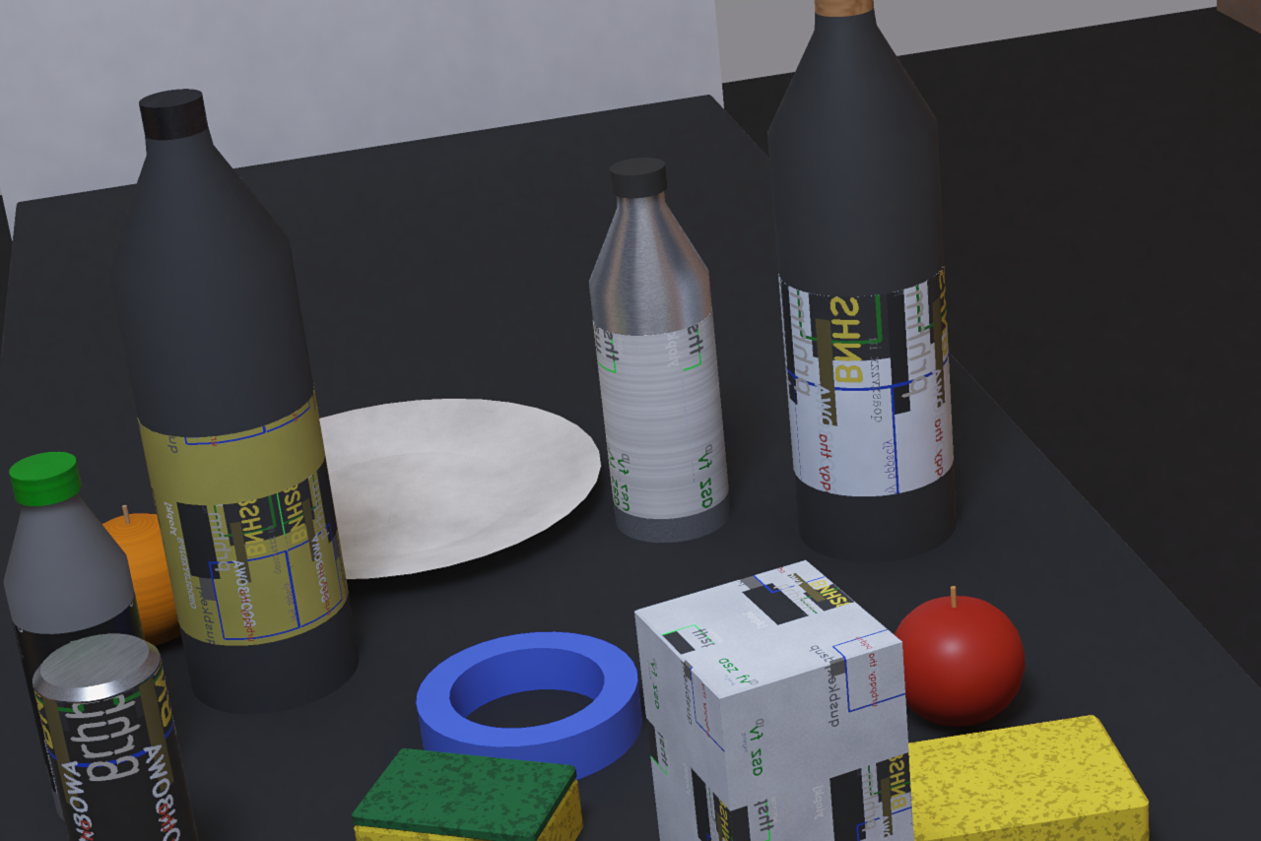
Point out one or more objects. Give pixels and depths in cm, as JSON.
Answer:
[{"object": "bottle", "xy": [657, 366], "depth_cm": 128.4}]

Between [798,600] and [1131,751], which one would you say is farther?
[1131,751]

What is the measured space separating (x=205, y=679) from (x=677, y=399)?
11.64 inches

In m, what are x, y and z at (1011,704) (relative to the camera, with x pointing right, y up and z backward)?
(0.183, -0.137, -1.135)

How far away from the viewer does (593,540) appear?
1.340 metres

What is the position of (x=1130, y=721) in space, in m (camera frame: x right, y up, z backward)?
(0.235, -0.142, -1.111)

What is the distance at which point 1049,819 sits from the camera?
3.215ft

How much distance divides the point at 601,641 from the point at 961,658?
0.627ft

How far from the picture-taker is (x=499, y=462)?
4.718 ft

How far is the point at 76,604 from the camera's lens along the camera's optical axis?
1068 mm

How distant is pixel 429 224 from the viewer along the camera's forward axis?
6.169ft

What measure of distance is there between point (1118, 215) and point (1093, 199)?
106 millimetres

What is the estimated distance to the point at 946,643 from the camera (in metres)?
1.092

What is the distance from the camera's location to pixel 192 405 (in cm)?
112.9

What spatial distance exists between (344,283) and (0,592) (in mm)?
488

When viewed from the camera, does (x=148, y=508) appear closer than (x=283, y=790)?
No

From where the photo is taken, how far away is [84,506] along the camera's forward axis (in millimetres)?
1078
